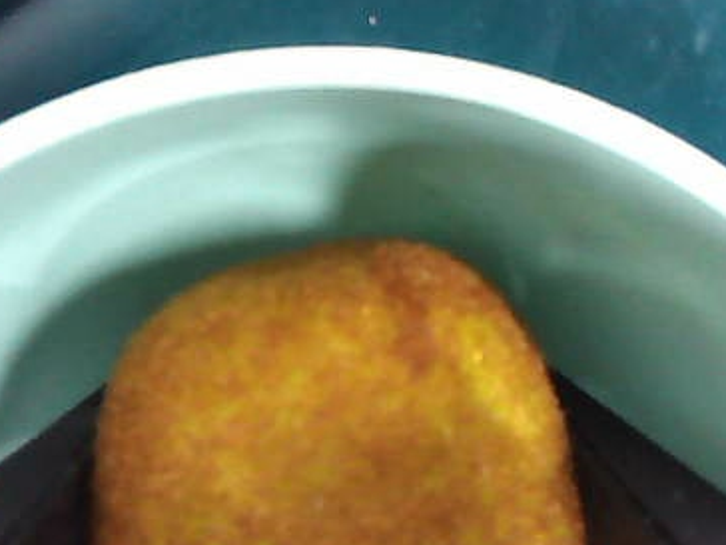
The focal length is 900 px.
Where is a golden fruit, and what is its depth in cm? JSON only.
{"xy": [342, 464], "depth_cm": 9.3}
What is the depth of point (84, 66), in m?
0.14
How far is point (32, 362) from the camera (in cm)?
11.7
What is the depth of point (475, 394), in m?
0.10
